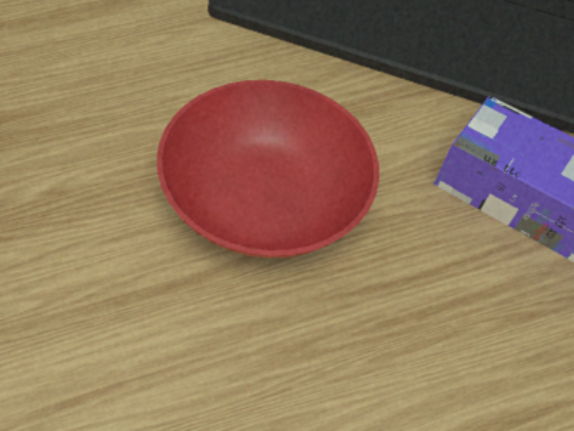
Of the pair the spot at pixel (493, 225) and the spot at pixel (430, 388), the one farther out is the spot at pixel (493, 225).
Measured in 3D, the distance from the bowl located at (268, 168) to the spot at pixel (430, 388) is 15 cm.
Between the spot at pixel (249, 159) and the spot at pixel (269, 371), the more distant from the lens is the spot at pixel (249, 159).
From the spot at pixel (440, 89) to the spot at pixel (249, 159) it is 14 cm.
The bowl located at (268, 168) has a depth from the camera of 46 cm.
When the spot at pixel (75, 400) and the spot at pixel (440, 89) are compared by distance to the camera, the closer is the spot at pixel (75, 400).
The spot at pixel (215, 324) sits 40 cm from the camera.
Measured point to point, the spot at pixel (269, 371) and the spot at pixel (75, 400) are 10 cm apart.
